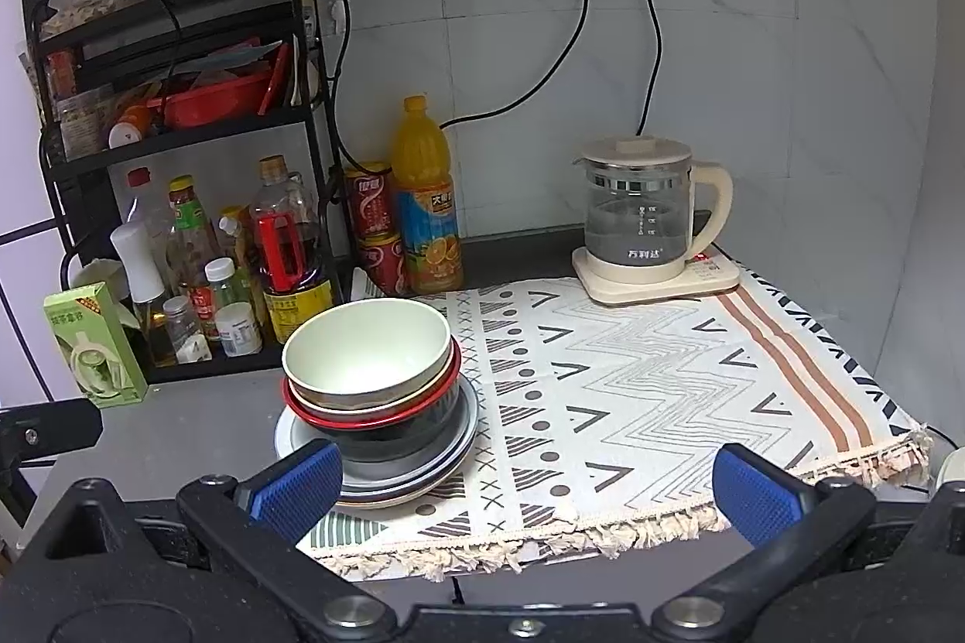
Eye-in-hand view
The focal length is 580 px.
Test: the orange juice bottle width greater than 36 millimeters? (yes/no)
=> yes
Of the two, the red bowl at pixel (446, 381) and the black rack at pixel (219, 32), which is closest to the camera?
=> red bowl
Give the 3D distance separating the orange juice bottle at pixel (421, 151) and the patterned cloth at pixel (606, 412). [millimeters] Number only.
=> 418
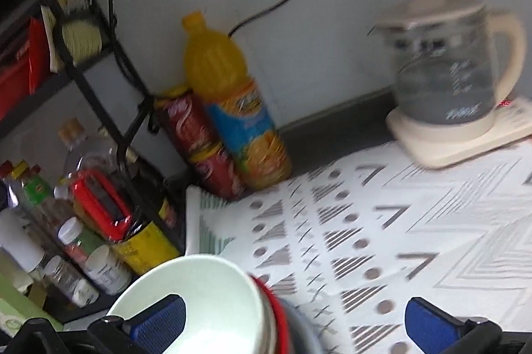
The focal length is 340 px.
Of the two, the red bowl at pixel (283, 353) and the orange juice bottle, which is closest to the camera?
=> red bowl
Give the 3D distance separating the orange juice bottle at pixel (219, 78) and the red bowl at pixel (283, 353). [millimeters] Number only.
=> 353
